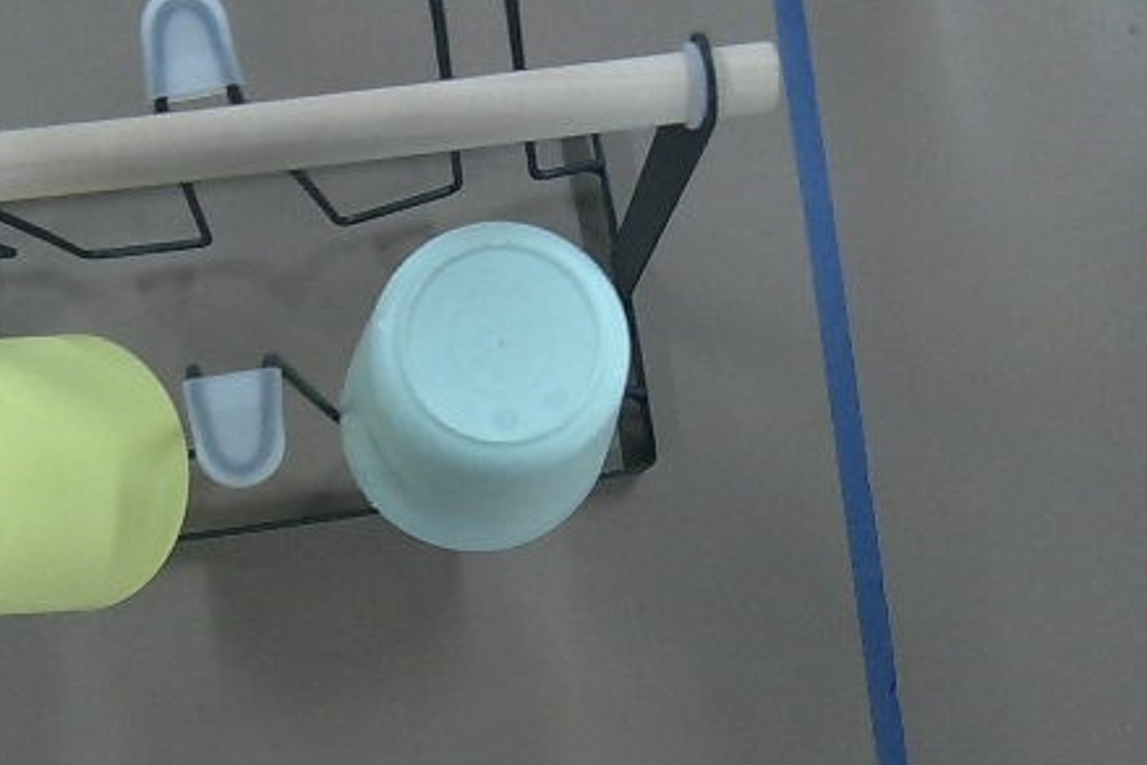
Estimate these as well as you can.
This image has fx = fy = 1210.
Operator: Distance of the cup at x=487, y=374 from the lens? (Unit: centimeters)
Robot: 26.1 cm
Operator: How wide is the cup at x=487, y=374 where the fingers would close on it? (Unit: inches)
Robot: 2.3 in
